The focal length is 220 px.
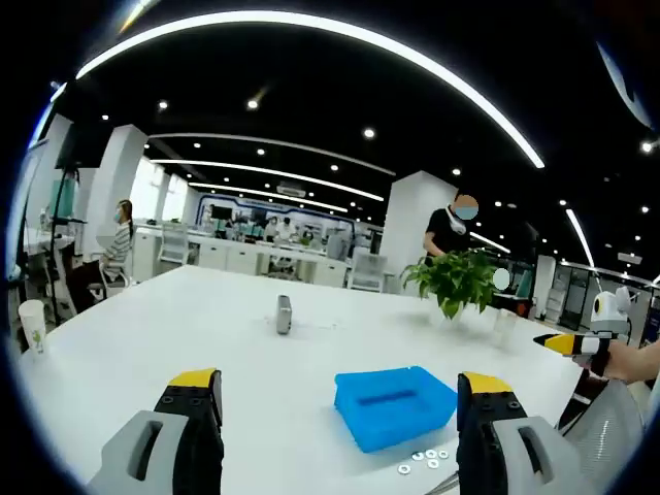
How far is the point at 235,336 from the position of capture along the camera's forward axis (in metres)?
0.418

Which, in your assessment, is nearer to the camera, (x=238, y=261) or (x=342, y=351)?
(x=342, y=351)

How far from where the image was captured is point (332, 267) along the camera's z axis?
2847 millimetres

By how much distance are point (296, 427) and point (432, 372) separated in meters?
0.332

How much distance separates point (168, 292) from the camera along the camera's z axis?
0.525 m

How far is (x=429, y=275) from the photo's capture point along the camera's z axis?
78.2cm

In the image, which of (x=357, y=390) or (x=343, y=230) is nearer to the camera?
(x=357, y=390)

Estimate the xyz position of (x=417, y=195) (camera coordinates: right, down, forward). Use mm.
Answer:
(1161, -1139, 3108)

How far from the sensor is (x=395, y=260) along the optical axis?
134.11 inches

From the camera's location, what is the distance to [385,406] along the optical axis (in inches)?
11.41

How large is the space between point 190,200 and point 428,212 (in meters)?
6.298

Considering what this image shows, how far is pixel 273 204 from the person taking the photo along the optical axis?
5.365 m

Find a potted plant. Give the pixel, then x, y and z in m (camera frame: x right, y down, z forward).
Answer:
(460,278), at (0.398, 0.034, 0.658)

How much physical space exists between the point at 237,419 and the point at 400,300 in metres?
1.089

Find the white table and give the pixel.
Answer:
(156,340)

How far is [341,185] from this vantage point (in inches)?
200.58

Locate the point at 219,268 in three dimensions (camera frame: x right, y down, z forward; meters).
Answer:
(-1.526, -0.003, 2.396)

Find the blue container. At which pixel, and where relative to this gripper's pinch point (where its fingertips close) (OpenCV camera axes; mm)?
(396,404), offset (85, 163, 182)

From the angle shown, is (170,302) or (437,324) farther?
(437,324)

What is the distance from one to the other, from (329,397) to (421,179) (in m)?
3.393
